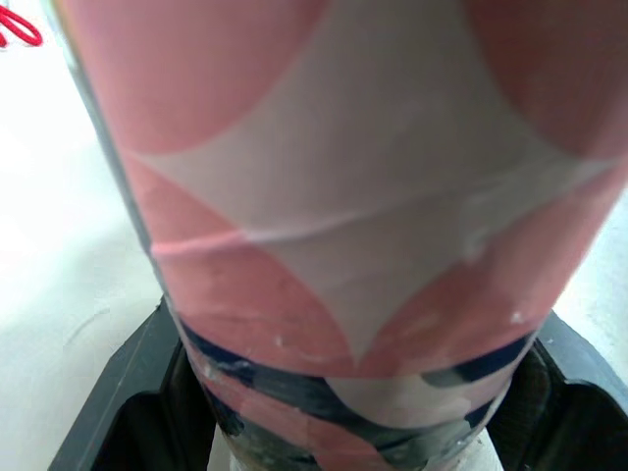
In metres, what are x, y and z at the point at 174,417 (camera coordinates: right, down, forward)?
(-0.023, 0.030, 0.063)

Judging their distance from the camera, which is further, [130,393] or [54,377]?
[54,377]

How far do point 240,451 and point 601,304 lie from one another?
105mm

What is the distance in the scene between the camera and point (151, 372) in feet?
0.205

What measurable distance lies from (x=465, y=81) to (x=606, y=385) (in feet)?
0.169

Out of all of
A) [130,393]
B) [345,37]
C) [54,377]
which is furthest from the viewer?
[54,377]

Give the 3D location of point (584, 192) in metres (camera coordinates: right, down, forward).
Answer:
(0.036, -0.006, 0.050)

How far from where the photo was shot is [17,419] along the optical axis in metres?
0.087

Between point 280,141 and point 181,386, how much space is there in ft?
0.149

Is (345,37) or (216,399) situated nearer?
(345,37)

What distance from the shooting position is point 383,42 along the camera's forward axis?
0.123ft

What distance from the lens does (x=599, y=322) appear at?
0.341ft

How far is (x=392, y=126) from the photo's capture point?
0.042m

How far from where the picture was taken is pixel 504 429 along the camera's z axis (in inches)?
2.72

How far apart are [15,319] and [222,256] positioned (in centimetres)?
9.1

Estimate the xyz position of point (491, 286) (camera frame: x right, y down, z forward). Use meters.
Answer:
(0.024, 0.007, 0.053)

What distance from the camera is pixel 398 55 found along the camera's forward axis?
0.126 feet

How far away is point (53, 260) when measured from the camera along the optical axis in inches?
4.75

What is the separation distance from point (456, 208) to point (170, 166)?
3.6 centimetres

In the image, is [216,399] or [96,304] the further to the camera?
[96,304]

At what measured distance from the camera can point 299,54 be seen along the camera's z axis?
0.039 meters

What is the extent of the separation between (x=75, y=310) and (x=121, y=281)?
0.047 ft

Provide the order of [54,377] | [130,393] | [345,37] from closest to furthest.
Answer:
[345,37]
[130,393]
[54,377]
